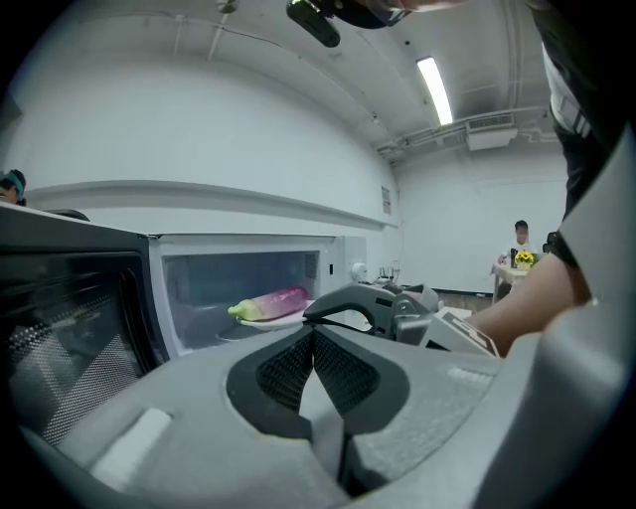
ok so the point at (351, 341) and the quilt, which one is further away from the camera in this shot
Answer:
no quilt in this image
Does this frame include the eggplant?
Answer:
yes
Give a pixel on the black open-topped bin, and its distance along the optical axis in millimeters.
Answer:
not in this picture
